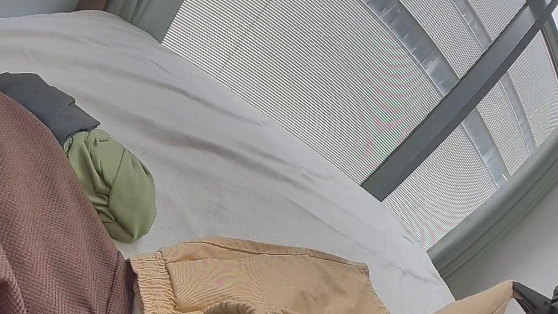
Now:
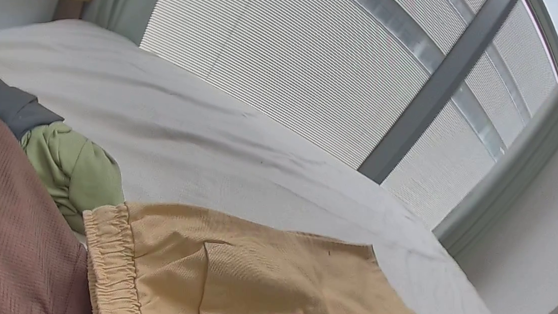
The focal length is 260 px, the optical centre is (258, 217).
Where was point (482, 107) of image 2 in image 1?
[490, 133]
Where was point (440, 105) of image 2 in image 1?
[450, 128]
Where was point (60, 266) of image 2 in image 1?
[102, 273]
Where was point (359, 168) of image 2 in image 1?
[363, 183]
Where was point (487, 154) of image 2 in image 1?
[489, 179]
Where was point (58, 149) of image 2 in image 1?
[99, 158]
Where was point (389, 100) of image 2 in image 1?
[399, 119]
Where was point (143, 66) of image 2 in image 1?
[166, 66]
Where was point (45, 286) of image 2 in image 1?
[91, 292]
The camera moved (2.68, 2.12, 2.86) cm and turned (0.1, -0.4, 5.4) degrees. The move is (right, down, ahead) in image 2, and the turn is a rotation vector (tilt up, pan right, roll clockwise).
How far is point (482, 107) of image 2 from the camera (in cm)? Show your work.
Same point in image 1: (490, 133)
Lens distortion: too large to triangulate
Depth ≈ 113.6 cm
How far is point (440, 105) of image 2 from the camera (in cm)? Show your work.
Same point in image 1: (450, 128)
Lens distortion: too large to triangulate
Depth ≈ 110.1 cm
